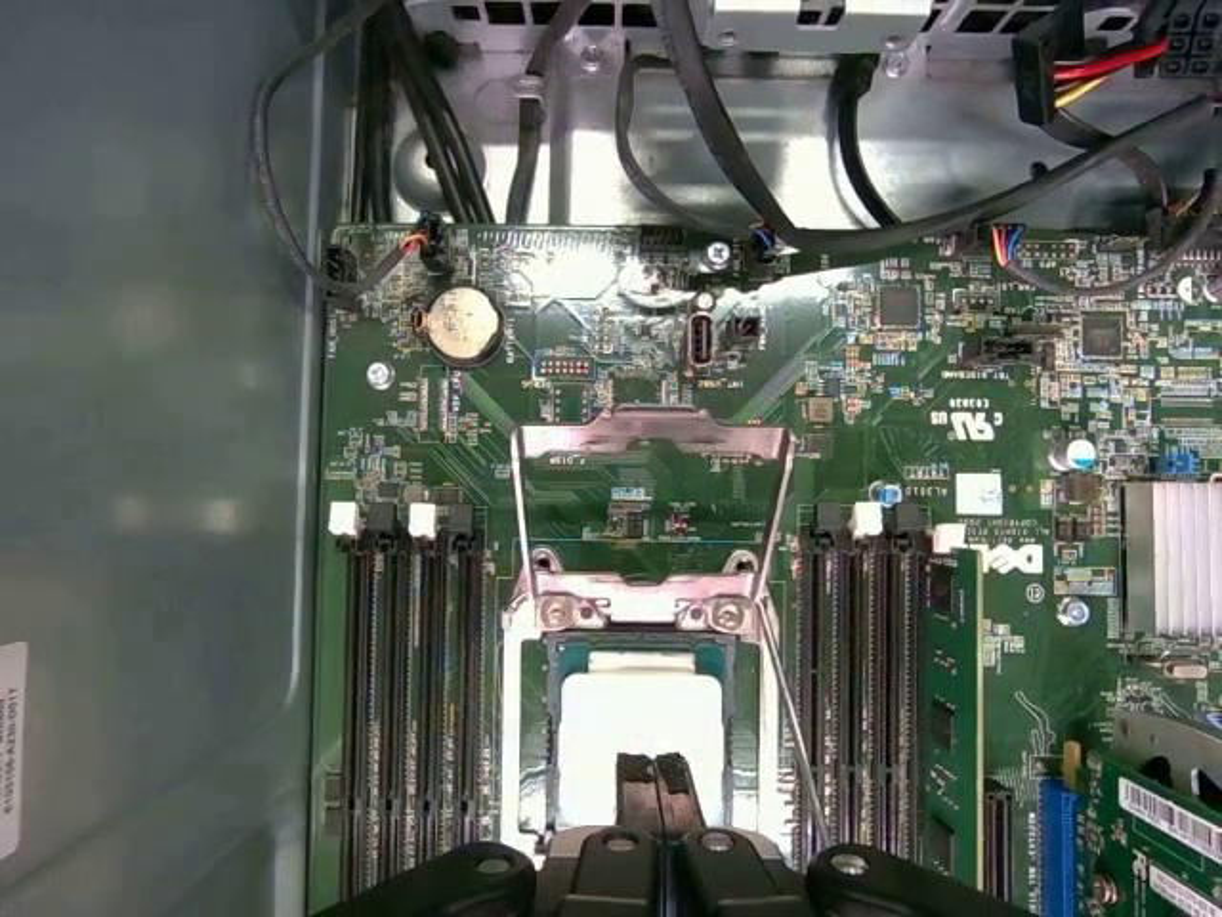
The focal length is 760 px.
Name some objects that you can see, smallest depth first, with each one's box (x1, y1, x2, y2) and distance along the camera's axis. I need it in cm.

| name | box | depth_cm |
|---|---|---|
| black cable | [653, 0, 1216, 258] | 15.7 |
| blue connector slot | [1041, 779, 1081, 917] | 19.9 |
| silver heatsink | [1125, 481, 1222, 638] | 20.0 |
| green expansion card | [309, 227, 1222, 917] | 20.2 |
| black RAM slot | [380, 550, 412, 881] | 20.4 |
| black RAM slot | [874, 541, 924, 858] | 20.5 |
| metal CPU socket bracket | [502, 405, 813, 852] | 20.5 |
| black RAM slot | [340, 544, 372, 900] | 20.5 |
| black RAM slot | [412, 539, 449, 864] | 20.5 |
| black RAM slot | [848, 544, 884, 846] | 20.6 |
| black RAM slot | [453, 535, 485, 846] | 20.7 |
| black cable | [615, 55, 748, 239] | 22.1 |
| black cable | [388, 2, 495, 224] | 22.3 |
| black cable | [831, 55, 899, 227] | 22.4 |
| black cable | [506, 0, 590, 224] | 22.9 |

